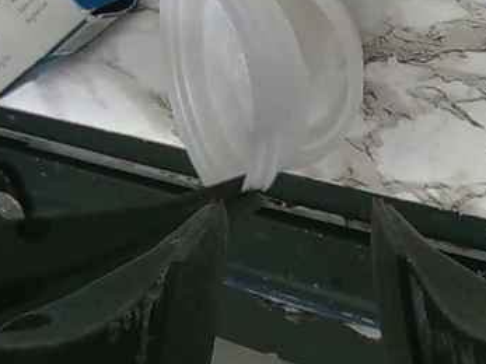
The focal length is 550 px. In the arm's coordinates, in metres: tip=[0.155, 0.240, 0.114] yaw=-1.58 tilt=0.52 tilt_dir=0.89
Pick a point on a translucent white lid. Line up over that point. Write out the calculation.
Translucent white lid: at (264, 66)
Going straight down, the gripper lands at: (405, 71)
Gap right in the image ~ -0.033 m
Gap up in the image ~ 0.022 m
Image right, in the arm's axes = (cos(yaw), sin(yaw)) = (cos(-1.58), sin(-1.58)) = (-0.009, -1.000)
Image up, in the arm's axes = (-sin(yaw), cos(yaw)) = (1.000, -0.009)
Move = gap right * image right + gap up * image up = -0.033 * (-0.009, -1.000) + 0.022 * (1.000, -0.009) = (0.022, 0.033) m
Goal = tip + move = (0.155, 0.240) + (0.022, 0.033) = (0.177, 0.273) m
Distance to move = sqrt(0.022**2 + 0.033**2) = 0.040 m
Already lined up (within 0.02 m)? 0.040 >= 0.02, so no
